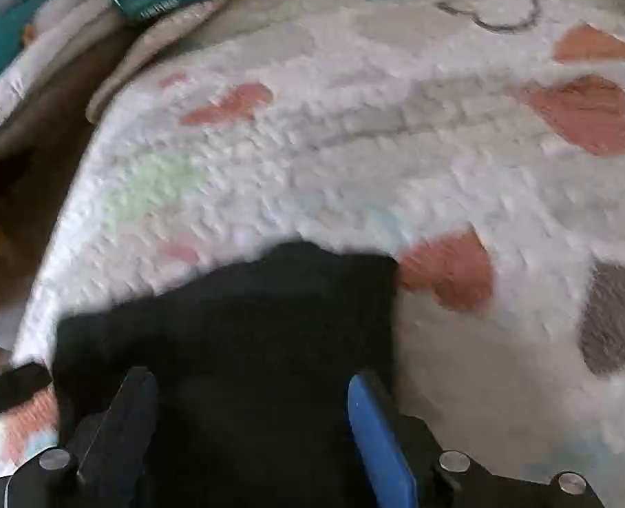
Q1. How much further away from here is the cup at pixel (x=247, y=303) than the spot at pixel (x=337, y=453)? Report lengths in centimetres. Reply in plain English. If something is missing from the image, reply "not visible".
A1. not visible

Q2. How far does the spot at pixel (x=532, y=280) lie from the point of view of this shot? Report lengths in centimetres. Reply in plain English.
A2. Looking through the camera, the spot at pixel (x=532, y=280) is about 23.0 centimetres away.

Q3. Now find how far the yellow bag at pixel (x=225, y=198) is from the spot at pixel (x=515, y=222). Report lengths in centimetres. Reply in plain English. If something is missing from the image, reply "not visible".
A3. not visible

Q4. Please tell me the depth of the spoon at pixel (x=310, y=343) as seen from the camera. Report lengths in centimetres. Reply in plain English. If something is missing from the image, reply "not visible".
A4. not visible

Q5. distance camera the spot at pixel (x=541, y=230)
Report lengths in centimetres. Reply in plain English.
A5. The estimated depth of the spot at pixel (x=541, y=230) from the camera is 24.4 centimetres.

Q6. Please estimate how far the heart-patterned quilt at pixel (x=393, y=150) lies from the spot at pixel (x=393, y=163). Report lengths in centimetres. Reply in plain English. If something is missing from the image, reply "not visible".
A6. The straight-line distance between the heart-patterned quilt at pixel (x=393, y=150) and the spot at pixel (x=393, y=163) is 1.2 centimetres.

